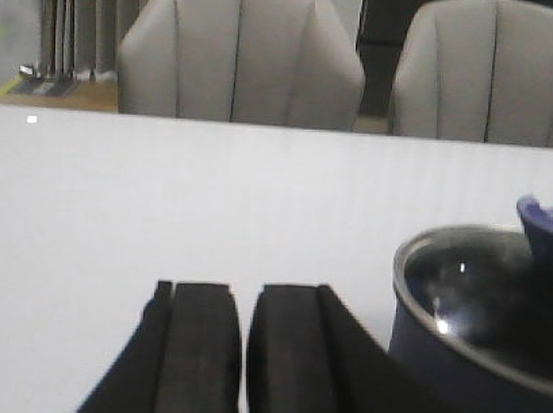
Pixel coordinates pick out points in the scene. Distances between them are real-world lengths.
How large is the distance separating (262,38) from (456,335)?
1.101 meters

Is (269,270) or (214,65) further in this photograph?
(214,65)

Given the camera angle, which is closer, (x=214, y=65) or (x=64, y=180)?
(x=64, y=180)

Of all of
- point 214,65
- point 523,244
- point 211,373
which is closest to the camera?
point 211,373

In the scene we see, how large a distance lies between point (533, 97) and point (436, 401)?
140.7 cm

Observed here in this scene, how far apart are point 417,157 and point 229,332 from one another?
0.809 meters

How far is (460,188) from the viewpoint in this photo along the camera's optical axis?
782 millimetres

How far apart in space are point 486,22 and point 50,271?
1145 millimetres

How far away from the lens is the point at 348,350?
0.289 feet

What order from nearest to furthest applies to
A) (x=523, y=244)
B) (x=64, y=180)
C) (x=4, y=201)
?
(x=523, y=244) < (x=4, y=201) < (x=64, y=180)

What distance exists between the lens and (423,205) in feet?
2.366

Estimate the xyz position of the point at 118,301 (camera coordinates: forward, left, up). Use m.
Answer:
(0.480, 0.114, -0.069)

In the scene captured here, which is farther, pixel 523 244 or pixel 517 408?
pixel 523 244

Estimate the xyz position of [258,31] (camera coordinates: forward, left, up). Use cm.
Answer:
(134.6, 3.6, 36.0)

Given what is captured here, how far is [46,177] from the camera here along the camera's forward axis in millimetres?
672

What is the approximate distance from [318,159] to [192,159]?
0.520 ft

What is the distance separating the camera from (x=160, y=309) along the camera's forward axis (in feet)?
0.324

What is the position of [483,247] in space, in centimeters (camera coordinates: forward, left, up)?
(41.9, -12.8, -2.5)

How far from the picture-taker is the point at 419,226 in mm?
670

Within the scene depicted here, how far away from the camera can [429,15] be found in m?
1.340

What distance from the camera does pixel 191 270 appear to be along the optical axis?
53.3 cm

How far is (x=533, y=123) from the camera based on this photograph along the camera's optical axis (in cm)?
137.6

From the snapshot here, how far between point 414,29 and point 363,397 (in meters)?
1.335
